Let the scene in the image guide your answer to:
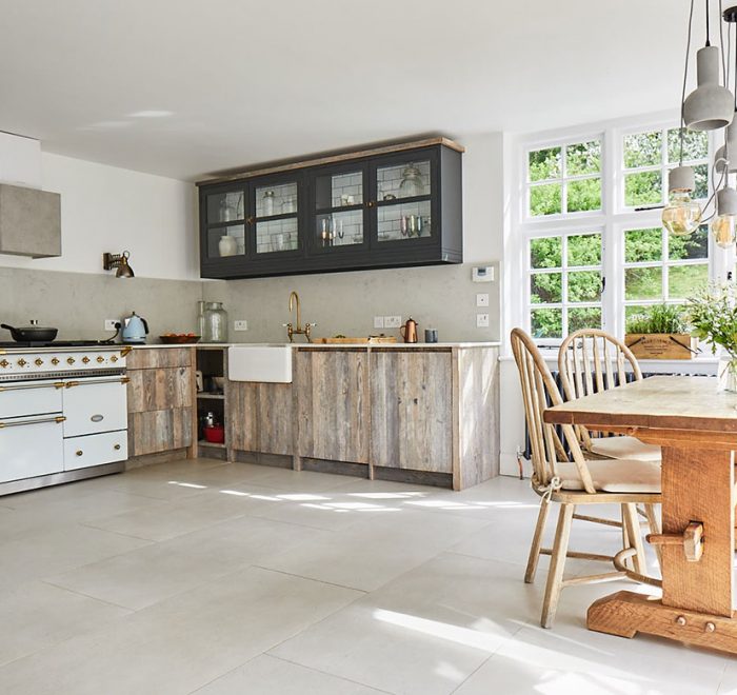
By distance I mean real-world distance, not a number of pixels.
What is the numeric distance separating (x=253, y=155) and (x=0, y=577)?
3700mm

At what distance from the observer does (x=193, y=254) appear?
6.55 metres

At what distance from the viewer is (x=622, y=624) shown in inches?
90.5

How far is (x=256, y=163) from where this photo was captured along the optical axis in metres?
5.90

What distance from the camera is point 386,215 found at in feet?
17.0

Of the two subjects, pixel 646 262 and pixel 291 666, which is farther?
pixel 646 262

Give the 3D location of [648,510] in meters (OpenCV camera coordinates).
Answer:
(1.11, 0.65, 2.79)

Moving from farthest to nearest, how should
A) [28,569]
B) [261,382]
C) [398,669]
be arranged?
1. [261,382]
2. [28,569]
3. [398,669]

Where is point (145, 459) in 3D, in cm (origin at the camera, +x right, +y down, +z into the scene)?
(-176, 88, 553)

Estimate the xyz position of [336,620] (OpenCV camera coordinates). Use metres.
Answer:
(-0.11, 0.96, 2.46)

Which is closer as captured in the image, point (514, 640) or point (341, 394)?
point (514, 640)

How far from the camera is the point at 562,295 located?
16.5ft

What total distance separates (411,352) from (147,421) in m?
2.20

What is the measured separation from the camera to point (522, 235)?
17.0 ft

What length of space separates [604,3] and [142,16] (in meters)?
2.07

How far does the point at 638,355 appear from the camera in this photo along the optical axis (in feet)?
14.2

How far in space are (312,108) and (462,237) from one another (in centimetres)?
146

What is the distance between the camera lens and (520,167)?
17.0 feet

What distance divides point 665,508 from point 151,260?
5017 millimetres

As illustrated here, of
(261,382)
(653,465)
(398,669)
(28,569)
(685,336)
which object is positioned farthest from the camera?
(261,382)

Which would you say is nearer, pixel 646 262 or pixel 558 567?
pixel 558 567

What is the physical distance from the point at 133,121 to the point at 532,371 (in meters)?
3.45

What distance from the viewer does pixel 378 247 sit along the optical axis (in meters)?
5.18
